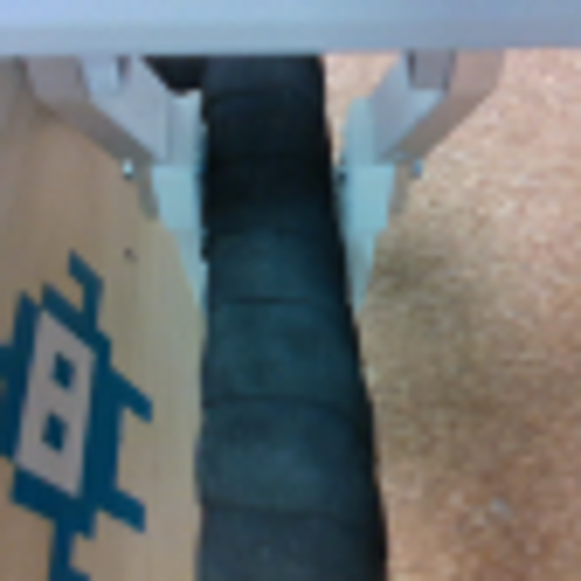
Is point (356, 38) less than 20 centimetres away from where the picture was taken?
Yep.
